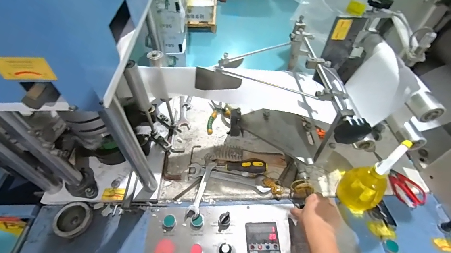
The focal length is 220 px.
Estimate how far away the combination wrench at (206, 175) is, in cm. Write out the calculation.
Opposite edges: (214, 161), (190, 217)
Actual size across the view ~ 16.1 cm
Apparent size = sqrt((214 - 190)**2 + (217 - 161)**2) = 61 px
Distance = focal length * actual size / apparent size = 220 * 16.1 / 61 = 58.1 cm
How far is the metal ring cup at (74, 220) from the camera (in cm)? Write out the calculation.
Opposite edges: (53, 220), (91, 220)
Actual size across the view ~ 9.0 cm
Apparent size = 91 - 53 = 38 px
Distance = focal length * actual size / apparent size = 220 * 9.0 / 38 = 52.1 cm
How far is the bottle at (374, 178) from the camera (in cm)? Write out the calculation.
Opposite edges: (337, 187), (411, 146)
Actual size across the view ~ 19.4 cm
Apparent size = sqrt((411 - 337)**2 + (187 - 146)**2) = 85 px
Distance = focal length * actual size / apparent size = 220 * 19.4 / 85 = 50.2 cm
